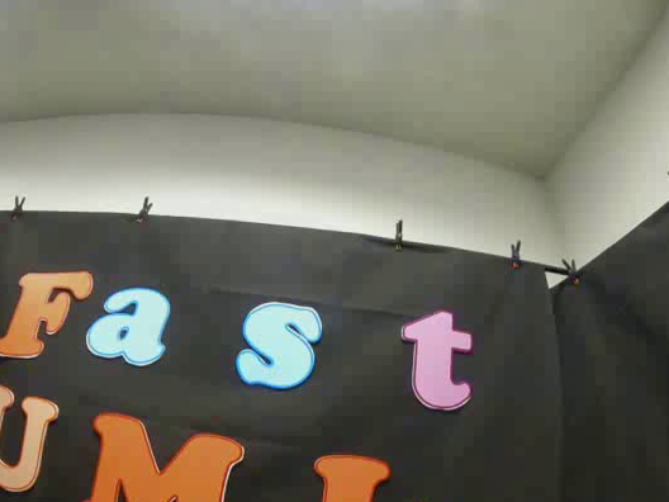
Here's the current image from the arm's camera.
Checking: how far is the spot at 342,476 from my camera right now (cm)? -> around 69.4 cm
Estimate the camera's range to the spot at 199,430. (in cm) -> around 70.8 cm
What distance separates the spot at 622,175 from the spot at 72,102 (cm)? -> around 364.2 cm
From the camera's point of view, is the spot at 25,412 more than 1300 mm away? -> no
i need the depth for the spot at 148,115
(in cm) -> around 255.1 cm
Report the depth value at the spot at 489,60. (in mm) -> around 2054 mm
